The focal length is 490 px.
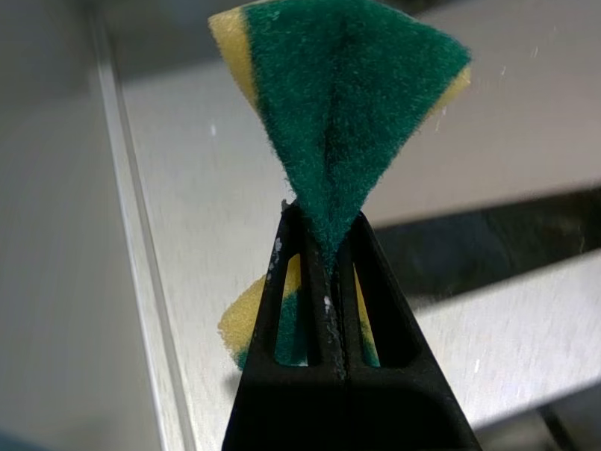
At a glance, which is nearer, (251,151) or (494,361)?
(494,361)

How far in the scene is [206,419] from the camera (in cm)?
38.5

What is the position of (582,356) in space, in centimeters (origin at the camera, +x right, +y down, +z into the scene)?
(23.3, 10.9, 40.4)

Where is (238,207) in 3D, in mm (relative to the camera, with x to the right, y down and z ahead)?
(-65, -19, 505)

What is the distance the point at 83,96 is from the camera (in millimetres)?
492

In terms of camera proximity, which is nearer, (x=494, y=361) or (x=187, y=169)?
(x=494, y=361)

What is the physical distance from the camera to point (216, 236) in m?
0.48

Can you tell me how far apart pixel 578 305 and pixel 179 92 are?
0.49 metres

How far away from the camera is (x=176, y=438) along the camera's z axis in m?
0.36

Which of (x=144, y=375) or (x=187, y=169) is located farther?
(x=187, y=169)

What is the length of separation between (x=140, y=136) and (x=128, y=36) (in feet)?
0.63

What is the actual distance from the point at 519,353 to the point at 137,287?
336 millimetres

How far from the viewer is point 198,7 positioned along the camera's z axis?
67.3cm

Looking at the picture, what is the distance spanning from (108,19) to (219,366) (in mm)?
512

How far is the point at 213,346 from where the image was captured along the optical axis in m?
0.42

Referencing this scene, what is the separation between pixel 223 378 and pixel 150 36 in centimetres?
49.4

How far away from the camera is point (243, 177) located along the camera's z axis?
52.9 centimetres

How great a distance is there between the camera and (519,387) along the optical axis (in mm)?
391

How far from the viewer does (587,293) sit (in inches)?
17.09

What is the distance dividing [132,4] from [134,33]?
3.7 centimetres

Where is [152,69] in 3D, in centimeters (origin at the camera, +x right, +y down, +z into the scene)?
(-19.5, -20.6, 63.2)
